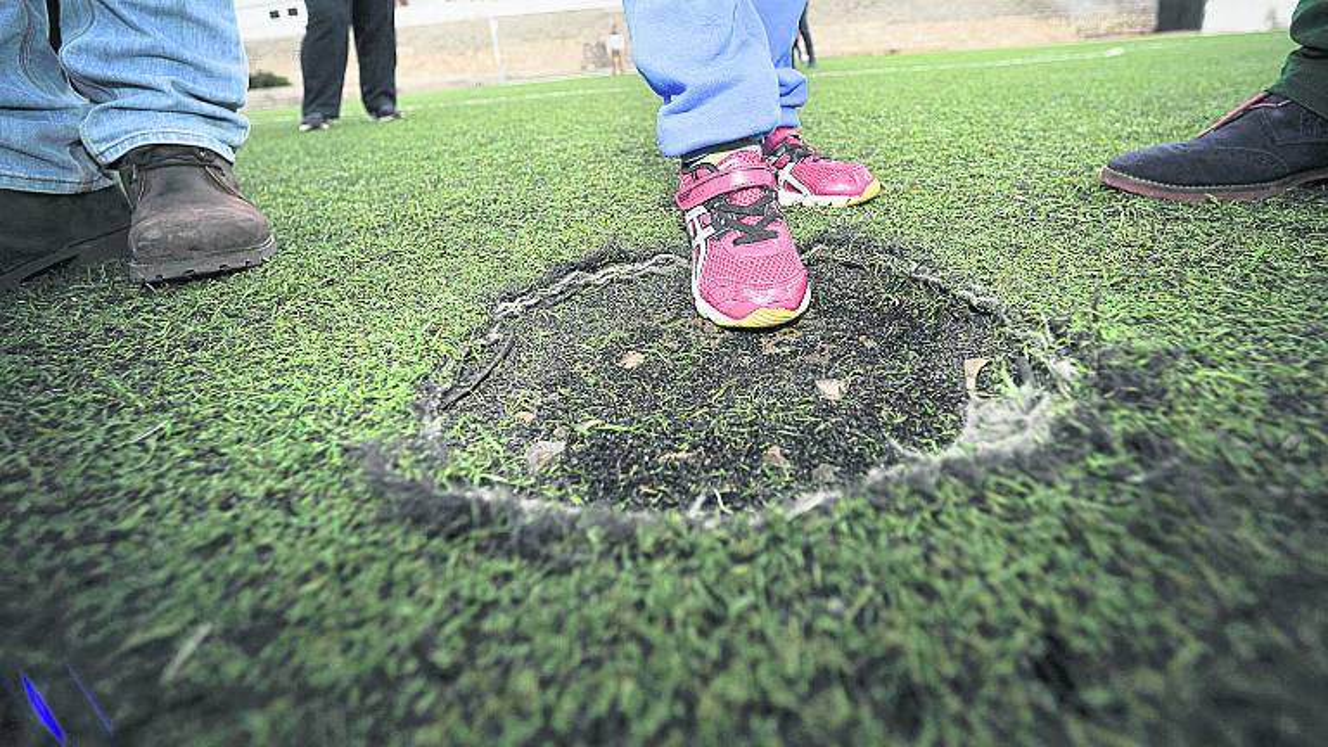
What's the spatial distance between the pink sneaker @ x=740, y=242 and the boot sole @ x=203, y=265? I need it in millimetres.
Somewhere around 438 mm.
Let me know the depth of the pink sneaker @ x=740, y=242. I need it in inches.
Estimated at 24 in.
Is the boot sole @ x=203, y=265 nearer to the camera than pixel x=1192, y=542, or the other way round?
Pixel x=1192, y=542 is nearer the lens.
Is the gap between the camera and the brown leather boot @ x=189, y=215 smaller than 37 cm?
No
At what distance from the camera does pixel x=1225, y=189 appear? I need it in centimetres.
About 67 cm from the camera.
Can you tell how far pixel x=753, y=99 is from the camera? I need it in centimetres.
66 cm, roughly.
